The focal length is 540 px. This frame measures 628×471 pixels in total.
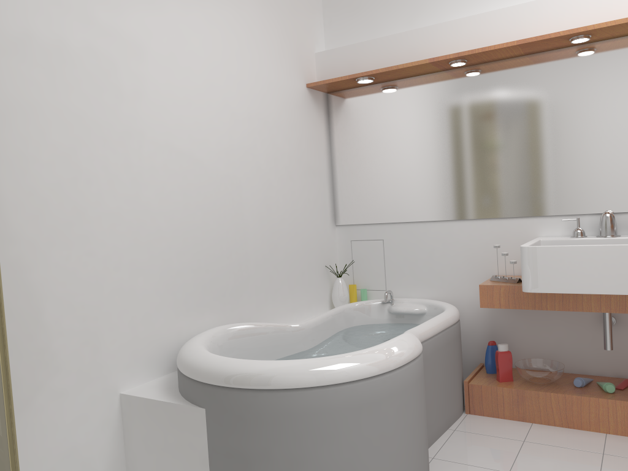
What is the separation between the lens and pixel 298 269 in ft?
10.7

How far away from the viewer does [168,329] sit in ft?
7.81

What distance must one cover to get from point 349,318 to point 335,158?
108 cm

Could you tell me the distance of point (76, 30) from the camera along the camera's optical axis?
2034 millimetres

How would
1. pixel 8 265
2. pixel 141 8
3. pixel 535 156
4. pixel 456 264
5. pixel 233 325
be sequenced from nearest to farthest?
pixel 8 265 < pixel 141 8 < pixel 233 325 < pixel 535 156 < pixel 456 264

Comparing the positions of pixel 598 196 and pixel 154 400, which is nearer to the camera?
pixel 154 400

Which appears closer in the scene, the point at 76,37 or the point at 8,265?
the point at 8,265

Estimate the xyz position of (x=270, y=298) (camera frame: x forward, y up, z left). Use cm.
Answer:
(303, -35, 24)

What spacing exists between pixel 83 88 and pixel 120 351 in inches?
40.4

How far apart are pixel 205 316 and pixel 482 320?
5.43ft

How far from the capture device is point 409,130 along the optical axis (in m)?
3.36

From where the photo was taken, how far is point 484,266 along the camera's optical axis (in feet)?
10.5

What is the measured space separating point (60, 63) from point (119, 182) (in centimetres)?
48

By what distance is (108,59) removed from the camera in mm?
2151

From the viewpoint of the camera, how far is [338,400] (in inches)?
71.2

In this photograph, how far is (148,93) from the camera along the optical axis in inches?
91.3

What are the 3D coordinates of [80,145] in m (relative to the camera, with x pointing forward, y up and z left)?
(2.03, 0.34, 0.87)

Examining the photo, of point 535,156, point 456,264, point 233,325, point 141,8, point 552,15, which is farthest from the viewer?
point 456,264

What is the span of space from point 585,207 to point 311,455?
6.61 ft

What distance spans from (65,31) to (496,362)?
8.40ft

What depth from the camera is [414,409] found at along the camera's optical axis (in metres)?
2.02

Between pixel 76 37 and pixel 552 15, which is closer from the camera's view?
pixel 76 37

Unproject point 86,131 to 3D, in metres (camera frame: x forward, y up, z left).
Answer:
(2.05, 0.39, 0.86)
